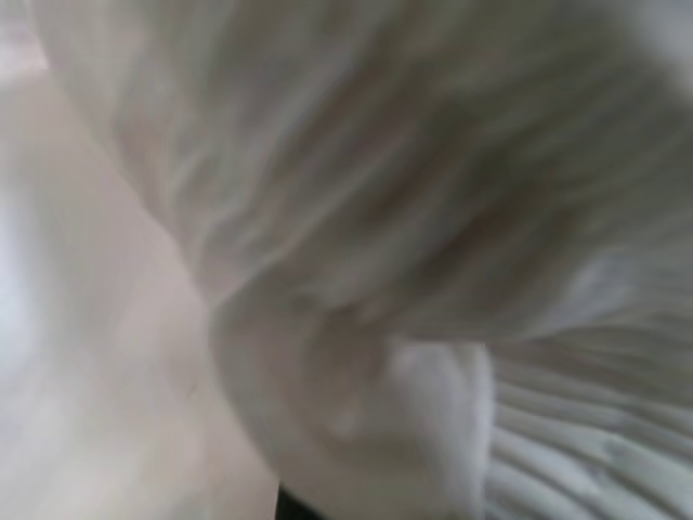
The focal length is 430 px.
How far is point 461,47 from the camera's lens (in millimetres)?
117

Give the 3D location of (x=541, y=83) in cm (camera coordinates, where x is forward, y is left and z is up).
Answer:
(11.6, -5.4, 4.8)

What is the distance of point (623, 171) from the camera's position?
115 mm

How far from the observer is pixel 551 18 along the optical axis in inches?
4.41

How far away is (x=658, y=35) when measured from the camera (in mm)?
121

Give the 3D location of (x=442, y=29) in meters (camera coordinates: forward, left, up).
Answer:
(0.116, -0.027, 0.063)

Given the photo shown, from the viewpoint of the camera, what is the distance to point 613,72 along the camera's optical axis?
114mm

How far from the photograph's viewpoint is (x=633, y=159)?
11.5 centimetres

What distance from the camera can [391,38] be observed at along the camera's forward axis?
116 millimetres

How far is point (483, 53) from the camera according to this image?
117mm

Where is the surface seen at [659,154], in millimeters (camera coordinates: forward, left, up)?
(115, -85, 29)

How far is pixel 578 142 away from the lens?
0.12m
